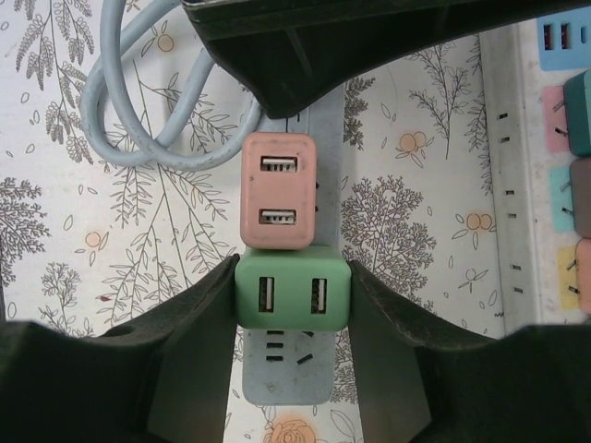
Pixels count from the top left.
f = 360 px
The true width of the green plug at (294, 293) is 1.0 inches.
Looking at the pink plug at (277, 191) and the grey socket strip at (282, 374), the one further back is the grey socket strip.
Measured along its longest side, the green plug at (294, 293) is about 1.5 inches.
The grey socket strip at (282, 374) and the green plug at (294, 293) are 2.6 inches apart.
